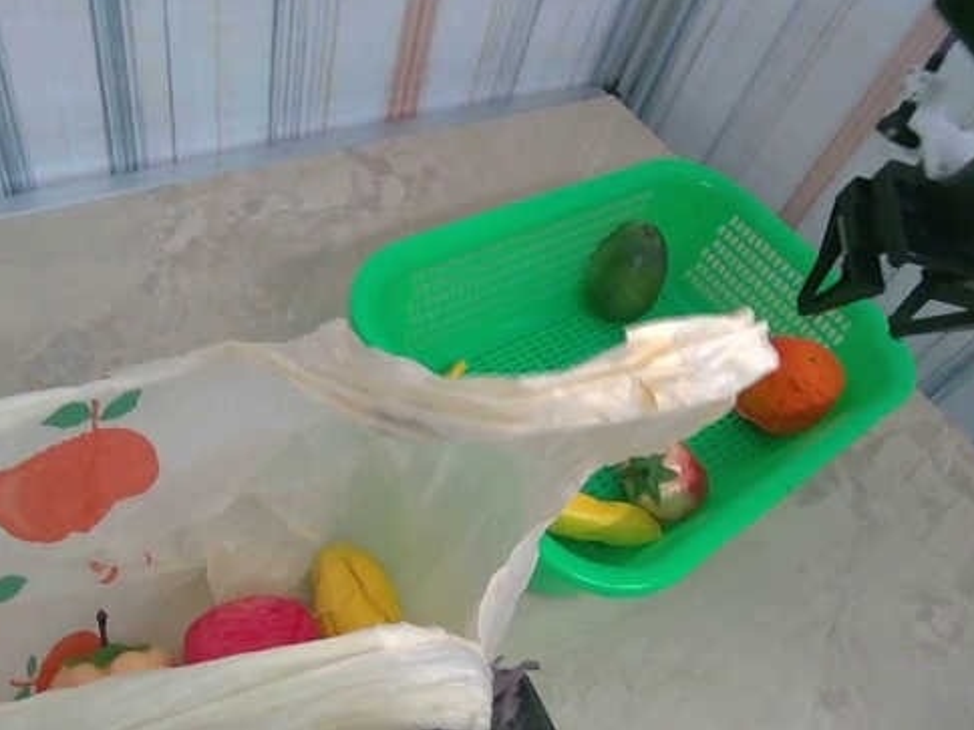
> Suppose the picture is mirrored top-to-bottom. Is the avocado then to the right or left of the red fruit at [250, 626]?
right
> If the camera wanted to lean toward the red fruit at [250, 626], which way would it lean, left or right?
left
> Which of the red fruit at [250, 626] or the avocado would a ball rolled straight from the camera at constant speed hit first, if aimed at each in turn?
the red fruit
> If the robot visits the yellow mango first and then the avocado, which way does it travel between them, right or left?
right
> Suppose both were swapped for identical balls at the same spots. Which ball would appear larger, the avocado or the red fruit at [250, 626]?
the red fruit
